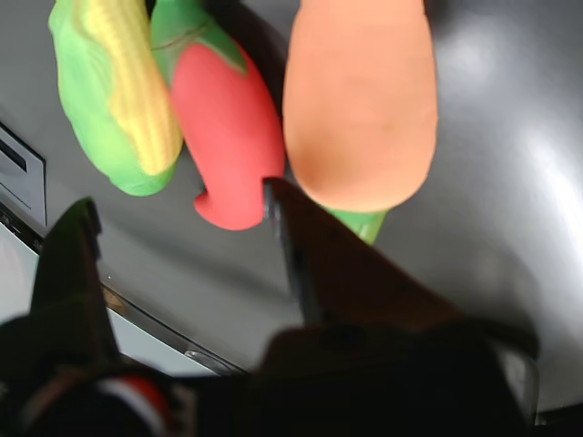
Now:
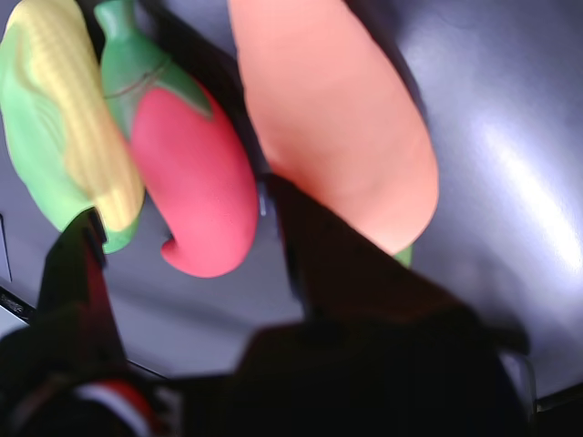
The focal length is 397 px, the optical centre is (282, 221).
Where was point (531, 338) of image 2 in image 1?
[541, 342]
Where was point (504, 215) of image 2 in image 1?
[518, 204]
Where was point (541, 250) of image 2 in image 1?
[554, 248]
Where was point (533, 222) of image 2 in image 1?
[547, 217]
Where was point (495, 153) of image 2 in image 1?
[510, 139]
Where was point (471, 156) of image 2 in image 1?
[487, 139]
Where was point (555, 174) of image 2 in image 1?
[570, 169]
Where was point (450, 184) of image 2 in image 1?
[466, 165]
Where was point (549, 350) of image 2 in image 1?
[558, 359]
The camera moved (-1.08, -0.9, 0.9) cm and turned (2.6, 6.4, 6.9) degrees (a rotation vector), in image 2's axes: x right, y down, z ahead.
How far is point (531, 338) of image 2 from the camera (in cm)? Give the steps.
In image 1: (541, 342)
Lens distortion: too large to triangulate
Depth ≈ 22.9 cm
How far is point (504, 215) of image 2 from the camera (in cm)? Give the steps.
In image 1: (518, 204)
Lens distortion: too large to triangulate
Depth ≈ 14.6 cm
